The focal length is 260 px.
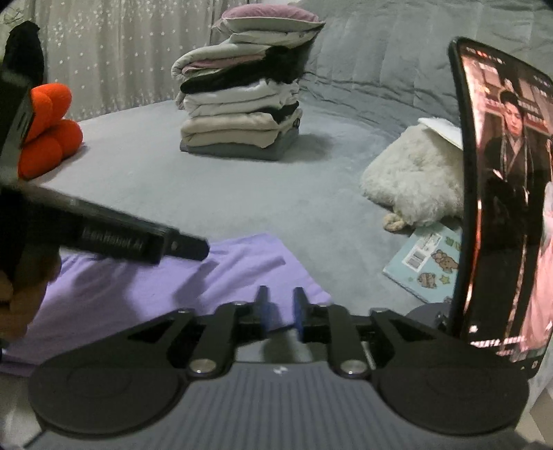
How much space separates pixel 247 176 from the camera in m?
0.36

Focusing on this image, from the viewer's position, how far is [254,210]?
0.930ft

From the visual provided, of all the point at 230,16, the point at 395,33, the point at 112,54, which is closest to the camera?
the point at 395,33

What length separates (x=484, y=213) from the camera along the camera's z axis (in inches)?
3.01

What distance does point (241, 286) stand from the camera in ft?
0.61

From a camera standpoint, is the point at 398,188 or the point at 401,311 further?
the point at 398,188

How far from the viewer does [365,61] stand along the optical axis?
25.31 inches

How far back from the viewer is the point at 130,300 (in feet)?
0.55

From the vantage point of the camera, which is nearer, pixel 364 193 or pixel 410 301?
pixel 410 301

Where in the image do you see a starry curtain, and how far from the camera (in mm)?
(114, 52), 1593 mm

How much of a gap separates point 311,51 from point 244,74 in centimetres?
84.6

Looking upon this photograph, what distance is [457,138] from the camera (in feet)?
0.77

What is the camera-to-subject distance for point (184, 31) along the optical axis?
5.709 feet

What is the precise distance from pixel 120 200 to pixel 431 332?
37.0 centimetres

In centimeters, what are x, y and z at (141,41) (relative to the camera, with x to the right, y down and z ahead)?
(-126.1, -173.2, 164.3)

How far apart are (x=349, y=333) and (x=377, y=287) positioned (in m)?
0.13

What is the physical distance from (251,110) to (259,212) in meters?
0.20

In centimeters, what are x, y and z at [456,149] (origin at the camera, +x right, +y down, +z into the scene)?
(22.5, -10.2, 25.7)
